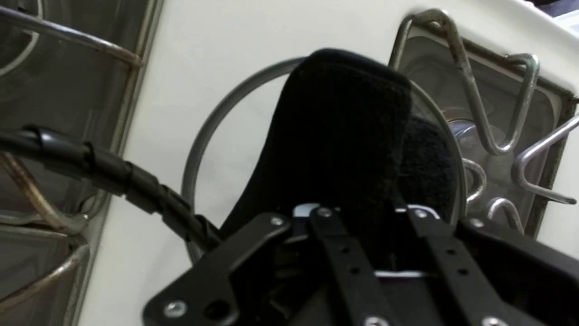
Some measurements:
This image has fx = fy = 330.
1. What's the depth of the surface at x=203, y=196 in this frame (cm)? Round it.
Roughly 23 cm.
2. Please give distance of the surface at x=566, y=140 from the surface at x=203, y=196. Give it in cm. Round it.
Somewhere around 36 cm.
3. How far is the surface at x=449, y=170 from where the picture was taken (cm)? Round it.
Approximately 16 cm.
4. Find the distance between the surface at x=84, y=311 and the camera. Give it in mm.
Approximately 214 mm.
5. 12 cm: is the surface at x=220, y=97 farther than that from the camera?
yep
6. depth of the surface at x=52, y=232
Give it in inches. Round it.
I'd say 8 in.
